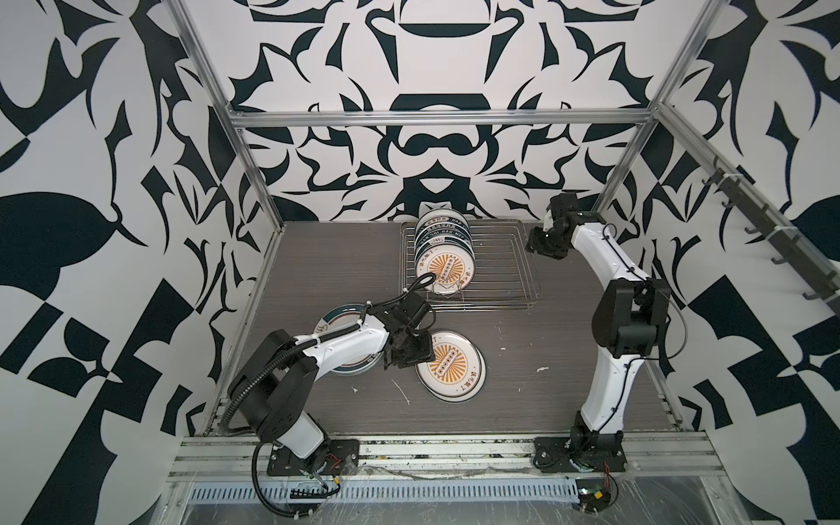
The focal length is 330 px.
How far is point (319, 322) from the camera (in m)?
0.919
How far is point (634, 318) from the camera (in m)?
0.568
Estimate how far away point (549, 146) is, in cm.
103.9
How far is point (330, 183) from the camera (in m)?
1.144
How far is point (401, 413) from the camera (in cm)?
82.2
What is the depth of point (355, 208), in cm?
122.0
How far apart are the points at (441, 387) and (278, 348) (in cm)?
49.5
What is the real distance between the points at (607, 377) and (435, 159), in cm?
76.7
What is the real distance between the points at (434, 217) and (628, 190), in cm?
64.6
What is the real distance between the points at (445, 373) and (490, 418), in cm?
14.8
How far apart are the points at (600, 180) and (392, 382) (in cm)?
95.0
